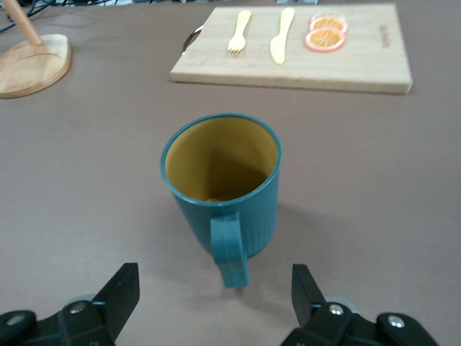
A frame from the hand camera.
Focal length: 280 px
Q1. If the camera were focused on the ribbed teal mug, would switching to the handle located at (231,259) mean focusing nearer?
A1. yes

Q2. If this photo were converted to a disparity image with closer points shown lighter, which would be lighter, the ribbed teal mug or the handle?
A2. the handle

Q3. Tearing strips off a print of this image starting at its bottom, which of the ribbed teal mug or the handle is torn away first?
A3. the handle

